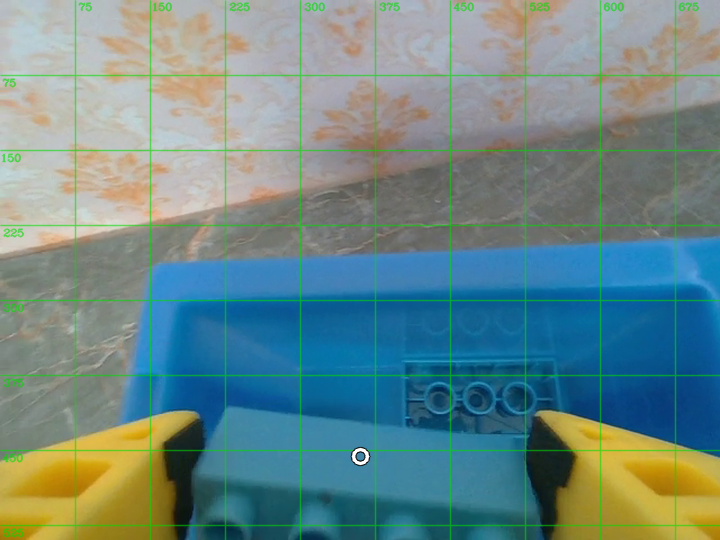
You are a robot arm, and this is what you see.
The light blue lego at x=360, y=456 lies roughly 13 mm from the fingertips.
